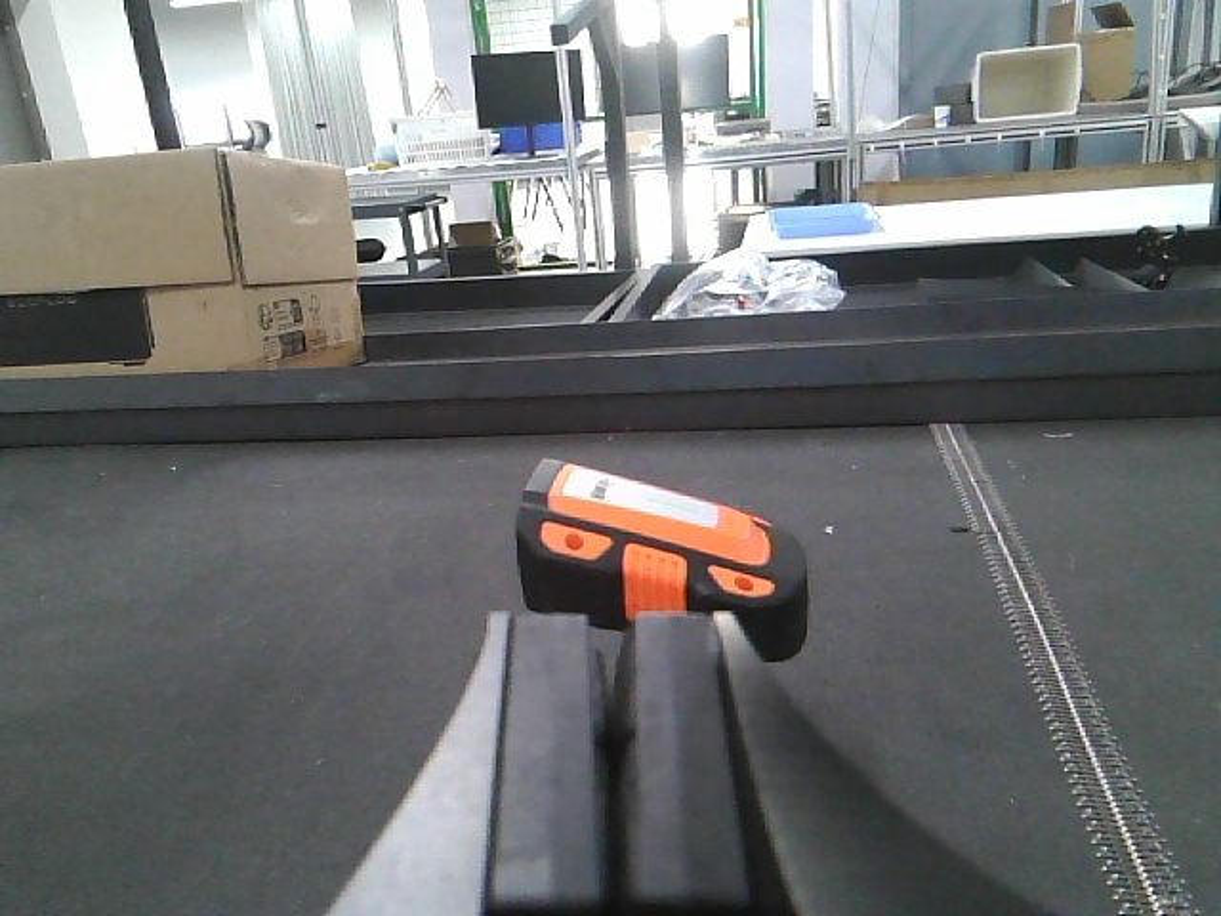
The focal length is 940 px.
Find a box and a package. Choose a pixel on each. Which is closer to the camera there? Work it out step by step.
Box: pixel (184, 258), depth ≈ 94.9 cm
Package: pixel (739, 281), depth ≈ 157.8 cm
Compare the depths: 94.9 < 157.8
Closer to the camera: box
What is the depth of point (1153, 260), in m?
1.61
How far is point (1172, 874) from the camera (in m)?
0.37
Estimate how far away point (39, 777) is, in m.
0.49
